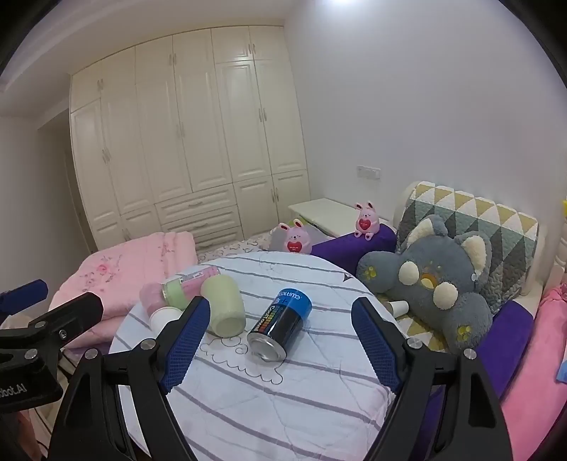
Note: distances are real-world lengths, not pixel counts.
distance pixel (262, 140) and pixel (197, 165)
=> ~66.7 cm
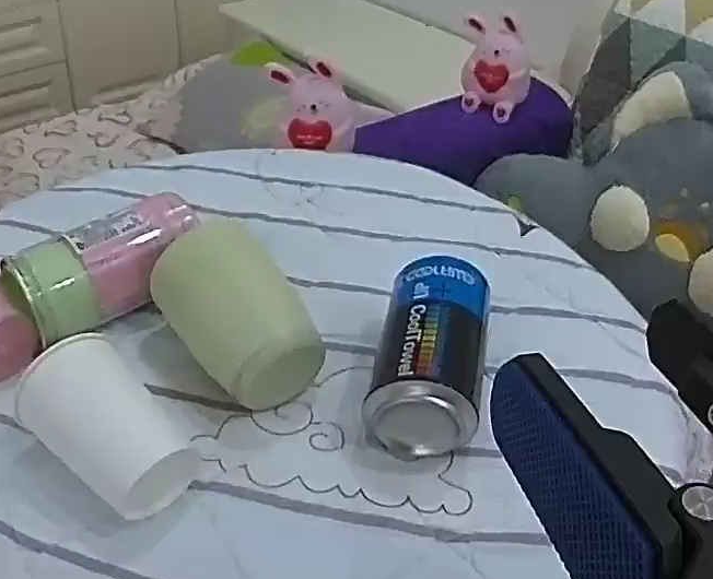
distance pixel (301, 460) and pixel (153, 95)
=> ~146.8 cm
